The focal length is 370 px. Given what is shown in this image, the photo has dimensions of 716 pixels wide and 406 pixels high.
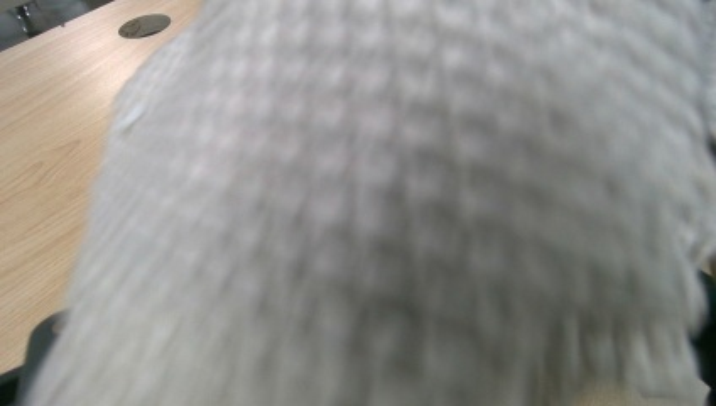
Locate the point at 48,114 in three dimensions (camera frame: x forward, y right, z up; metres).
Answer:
(0.275, -0.235, 0.067)

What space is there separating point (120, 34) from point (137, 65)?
0.070 m

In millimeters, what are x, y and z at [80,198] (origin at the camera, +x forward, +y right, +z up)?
(220, -168, 3)

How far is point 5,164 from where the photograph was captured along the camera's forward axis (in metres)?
0.243

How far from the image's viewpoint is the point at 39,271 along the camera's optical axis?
18.9 cm

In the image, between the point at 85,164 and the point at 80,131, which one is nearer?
the point at 85,164

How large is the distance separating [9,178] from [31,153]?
0.077 ft

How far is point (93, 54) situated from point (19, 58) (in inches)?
2.72

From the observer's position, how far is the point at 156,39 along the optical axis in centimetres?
34.0

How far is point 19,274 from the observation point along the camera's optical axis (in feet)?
0.619

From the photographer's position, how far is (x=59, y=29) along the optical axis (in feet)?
1.200

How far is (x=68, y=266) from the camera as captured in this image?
0.190 metres

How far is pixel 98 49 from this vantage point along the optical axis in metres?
0.334

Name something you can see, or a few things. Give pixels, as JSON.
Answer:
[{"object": "white cloth", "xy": [406, 210]}]

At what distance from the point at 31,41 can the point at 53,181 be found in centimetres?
22.3

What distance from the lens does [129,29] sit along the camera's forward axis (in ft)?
1.171
